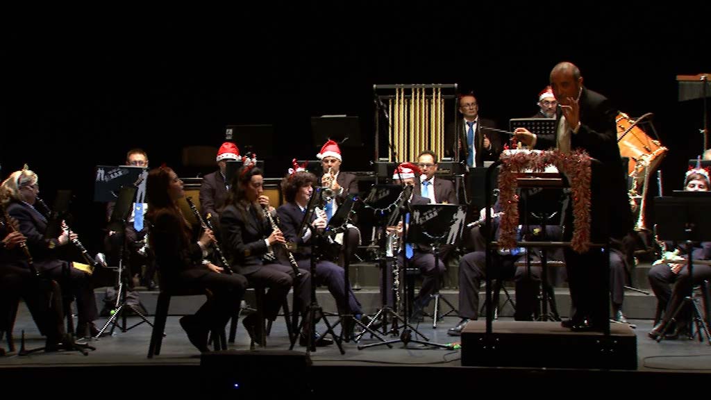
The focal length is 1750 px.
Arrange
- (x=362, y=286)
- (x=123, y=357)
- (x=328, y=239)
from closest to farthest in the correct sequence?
(x=123, y=357), (x=328, y=239), (x=362, y=286)

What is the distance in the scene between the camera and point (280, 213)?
15023mm

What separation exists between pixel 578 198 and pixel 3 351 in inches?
195

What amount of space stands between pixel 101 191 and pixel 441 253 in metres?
3.40

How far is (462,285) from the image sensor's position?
1533 centimetres

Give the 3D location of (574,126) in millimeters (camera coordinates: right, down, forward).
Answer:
(1287, -430, 10297)

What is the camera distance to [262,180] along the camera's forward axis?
14406mm

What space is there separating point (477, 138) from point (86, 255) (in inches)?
235

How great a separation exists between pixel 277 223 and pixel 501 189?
169 inches

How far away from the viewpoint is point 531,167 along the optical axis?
34.6 feet

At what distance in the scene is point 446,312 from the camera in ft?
57.1

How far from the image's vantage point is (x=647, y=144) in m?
17.6

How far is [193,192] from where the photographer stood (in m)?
19.7

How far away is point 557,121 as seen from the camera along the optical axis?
425 inches

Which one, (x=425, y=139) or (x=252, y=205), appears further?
(x=425, y=139)

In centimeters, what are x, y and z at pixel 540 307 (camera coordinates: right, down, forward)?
(161, 94, 1523)

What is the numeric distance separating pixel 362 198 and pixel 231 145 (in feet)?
18.2

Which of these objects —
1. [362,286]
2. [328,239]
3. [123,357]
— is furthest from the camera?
[362,286]

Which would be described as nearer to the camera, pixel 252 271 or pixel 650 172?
pixel 252 271

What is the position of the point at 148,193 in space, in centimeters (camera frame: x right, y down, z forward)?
(-154, -5, 1298)

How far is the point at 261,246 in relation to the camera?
1384 centimetres

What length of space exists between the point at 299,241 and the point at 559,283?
12.8 ft

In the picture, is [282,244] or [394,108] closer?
[282,244]
